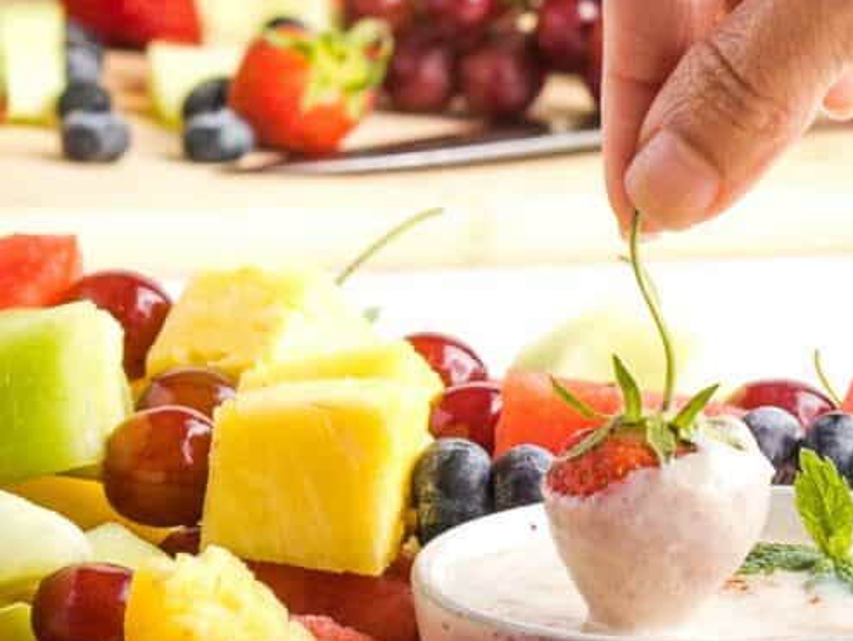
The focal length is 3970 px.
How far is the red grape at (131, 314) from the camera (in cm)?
71.2
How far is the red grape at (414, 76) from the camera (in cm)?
131.2
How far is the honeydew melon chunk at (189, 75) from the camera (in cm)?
126.8
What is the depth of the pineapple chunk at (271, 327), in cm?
68.8
